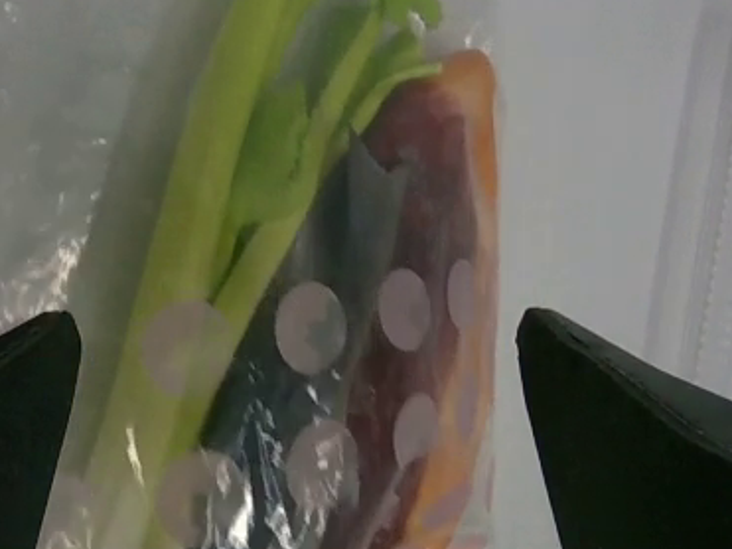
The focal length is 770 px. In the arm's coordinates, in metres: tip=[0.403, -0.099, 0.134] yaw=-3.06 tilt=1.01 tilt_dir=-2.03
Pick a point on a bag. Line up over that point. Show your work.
Bag: at (154, 78)
Going straight down, the gripper lands at: (66, 277)
Error right in the image ≈ 0.031 m
Error up in the image ≈ 0.064 m
Image right, in the arm's axes = (cos(yaw), sin(yaw)) = (cos(-3.06), sin(-3.06)) = (-0.997, -0.082)
Image up, in the arm's axes = (-sin(yaw), cos(yaw)) = (0.082, -0.997)
Move = error right · image right + error up · image up = 0.031 · (-0.997, -0.082) + 0.064 · (0.082, -0.997) = (-0.026, -0.066) m
Goal = tip + move = (0.403, -0.099) + (-0.026, -0.066) = (0.377, -0.165) m
Length of the move = √((-0.026)² + (-0.066)²) = 0.071 m
Lined up before moving (within 0.02 m)? 0.071 ≥ 0.02, so no
